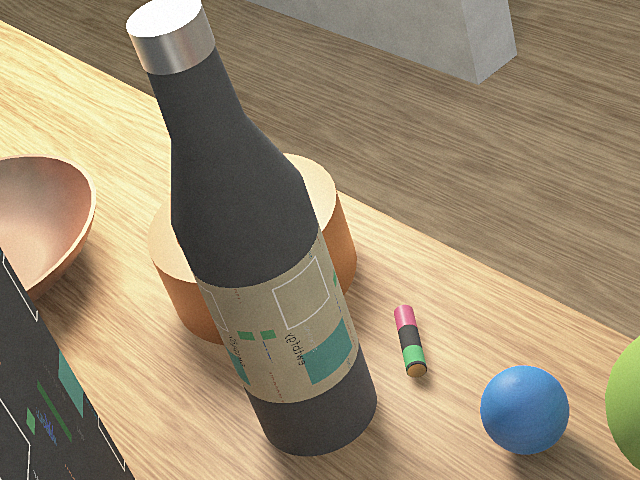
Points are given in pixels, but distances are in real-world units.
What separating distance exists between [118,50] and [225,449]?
2126 millimetres

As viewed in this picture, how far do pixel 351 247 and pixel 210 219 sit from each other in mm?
191

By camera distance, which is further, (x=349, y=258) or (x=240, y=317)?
(x=349, y=258)

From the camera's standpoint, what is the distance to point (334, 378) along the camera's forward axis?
0.538m

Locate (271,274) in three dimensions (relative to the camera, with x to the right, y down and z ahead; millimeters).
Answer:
(-20, 14, 490)

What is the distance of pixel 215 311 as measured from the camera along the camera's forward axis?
0.514 metres

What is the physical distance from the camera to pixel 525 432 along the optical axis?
508 mm

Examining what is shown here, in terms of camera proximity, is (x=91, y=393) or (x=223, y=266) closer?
(x=223, y=266)

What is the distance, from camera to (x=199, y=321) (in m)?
0.635

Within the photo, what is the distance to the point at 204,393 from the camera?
2.019ft

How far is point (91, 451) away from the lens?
52.3cm

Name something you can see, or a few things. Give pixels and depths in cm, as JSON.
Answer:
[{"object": "battery", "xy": [410, 341], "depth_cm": 59.0}, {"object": "bottle", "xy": [253, 243], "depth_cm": 47.8}]

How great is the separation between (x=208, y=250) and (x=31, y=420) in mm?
98

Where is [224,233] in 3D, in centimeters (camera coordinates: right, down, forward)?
(-3.9, -0.3, 47.5)

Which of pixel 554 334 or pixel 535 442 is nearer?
pixel 535 442

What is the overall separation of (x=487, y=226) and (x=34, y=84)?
1045 millimetres

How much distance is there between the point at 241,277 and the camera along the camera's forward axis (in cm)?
48.8

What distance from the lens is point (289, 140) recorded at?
7.092ft
